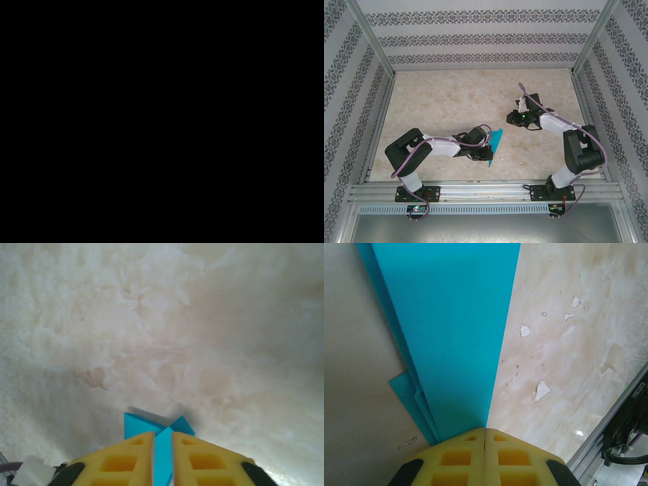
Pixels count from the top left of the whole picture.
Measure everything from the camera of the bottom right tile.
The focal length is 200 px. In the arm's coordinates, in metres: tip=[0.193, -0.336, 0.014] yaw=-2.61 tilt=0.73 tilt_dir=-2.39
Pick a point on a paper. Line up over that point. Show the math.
Paper: at (450, 334)
Spot straight below the gripper: (481, 436)
Gap right in the picture ≈ -0.016 m
Gap up in the picture ≈ 0.051 m
Picture right, in the arm's axes = (cos(yaw), sin(yaw)) = (cos(-2.61), sin(-2.61)) = (-0.862, -0.507)
Picture up, in the arm's axes = (-sin(yaw), cos(yaw)) = (0.507, -0.862)
Move = gap right · picture right + gap up · picture up = -0.016 · (-0.862, -0.507) + 0.051 · (0.507, -0.862) = (0.040, -0.036) m
New position = tip + move = (0.193, -0.336) + (0.040, -0.036) = (0.233, -0.372) m
Distance to move = √(0.040² + (-0.036)²) = 0.054 m
Lined up before the move (within 0.02 m)? 0.054 ≥ 0.02, so no
